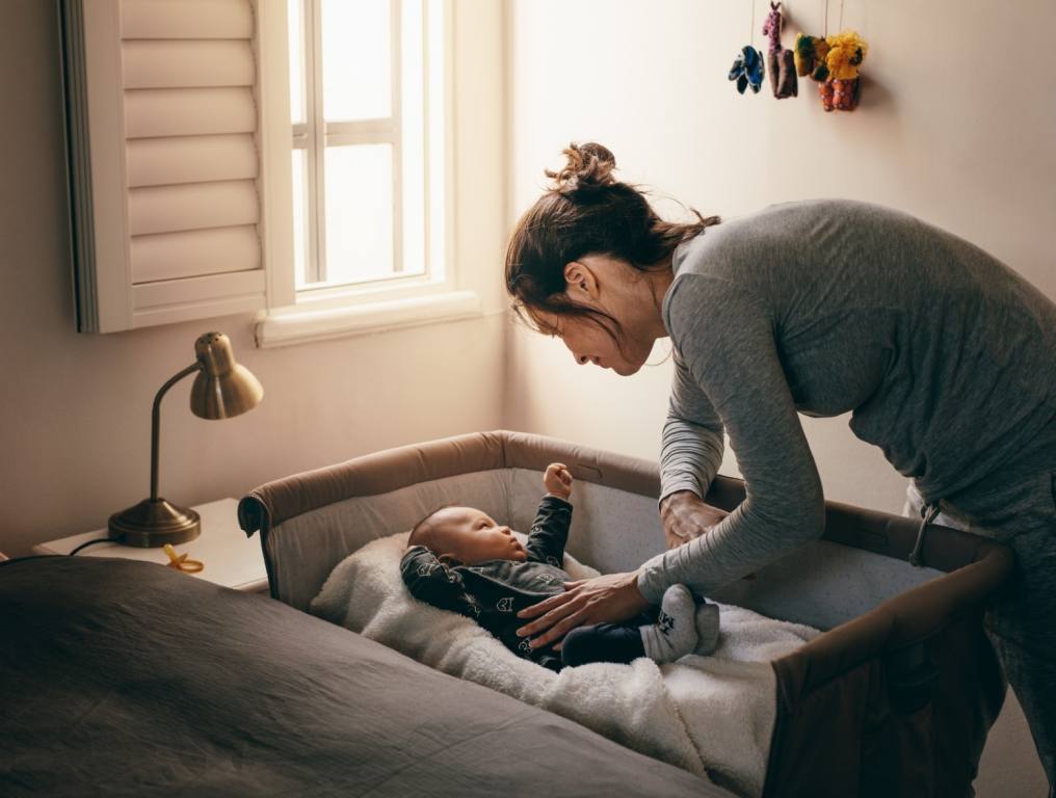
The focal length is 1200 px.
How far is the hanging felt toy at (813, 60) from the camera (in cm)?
220.9
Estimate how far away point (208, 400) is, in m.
2.162
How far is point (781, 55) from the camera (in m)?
2.270
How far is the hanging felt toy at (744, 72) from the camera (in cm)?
229.7
